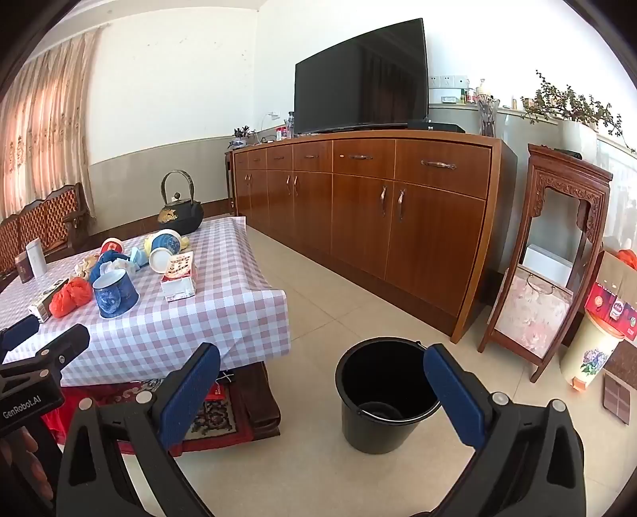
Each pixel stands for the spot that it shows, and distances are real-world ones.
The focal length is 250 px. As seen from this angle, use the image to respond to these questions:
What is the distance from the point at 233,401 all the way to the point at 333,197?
102.1cm

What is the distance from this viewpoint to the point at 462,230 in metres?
0.721

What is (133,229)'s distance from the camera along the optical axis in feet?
7.084

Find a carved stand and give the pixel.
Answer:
(557, 255)

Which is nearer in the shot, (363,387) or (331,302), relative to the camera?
(363,387)

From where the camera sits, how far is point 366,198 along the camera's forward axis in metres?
1.033

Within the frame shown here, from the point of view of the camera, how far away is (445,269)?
0.819m

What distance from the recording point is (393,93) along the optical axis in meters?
0.965

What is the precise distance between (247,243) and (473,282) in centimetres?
74.3

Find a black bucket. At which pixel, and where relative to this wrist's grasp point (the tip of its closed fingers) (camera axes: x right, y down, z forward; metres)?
(384, 394), offset (0.180, 0.307, 0.493)

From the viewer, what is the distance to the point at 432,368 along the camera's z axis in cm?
9.4

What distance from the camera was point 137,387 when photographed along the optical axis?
19.67 inches

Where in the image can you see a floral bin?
(593, 350)

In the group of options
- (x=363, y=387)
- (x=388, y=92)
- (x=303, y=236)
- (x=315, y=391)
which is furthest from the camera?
(x=303, y=236)

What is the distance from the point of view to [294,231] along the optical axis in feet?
5.276

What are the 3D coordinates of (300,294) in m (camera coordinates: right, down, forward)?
(-0.104, 0.098, 1.197)

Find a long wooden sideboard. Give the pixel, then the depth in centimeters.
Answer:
[378,215], 100.5 centimeters

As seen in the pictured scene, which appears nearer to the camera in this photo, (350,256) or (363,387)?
(363,387)

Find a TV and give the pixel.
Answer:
(360, 78)

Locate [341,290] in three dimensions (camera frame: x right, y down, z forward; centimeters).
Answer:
(10.2, 8.1, 122.7)

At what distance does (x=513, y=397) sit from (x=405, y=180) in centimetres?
90.0

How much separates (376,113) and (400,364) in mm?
1227
